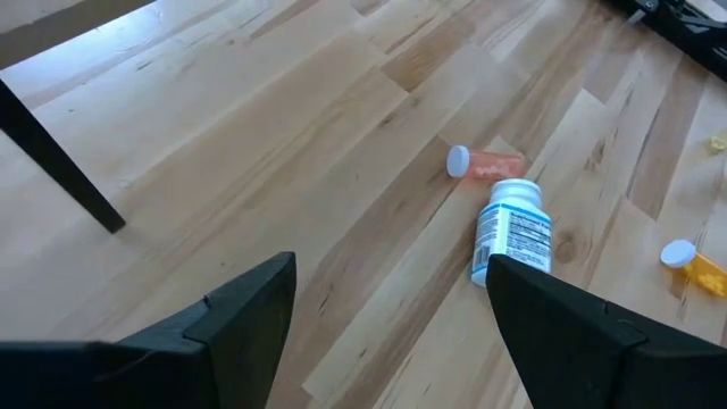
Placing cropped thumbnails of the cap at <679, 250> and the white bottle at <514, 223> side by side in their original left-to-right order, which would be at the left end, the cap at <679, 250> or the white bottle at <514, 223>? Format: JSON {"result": "the white bottle"}
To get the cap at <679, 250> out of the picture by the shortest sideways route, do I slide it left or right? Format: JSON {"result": "right"}
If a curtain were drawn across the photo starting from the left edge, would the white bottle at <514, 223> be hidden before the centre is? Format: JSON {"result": "no"}
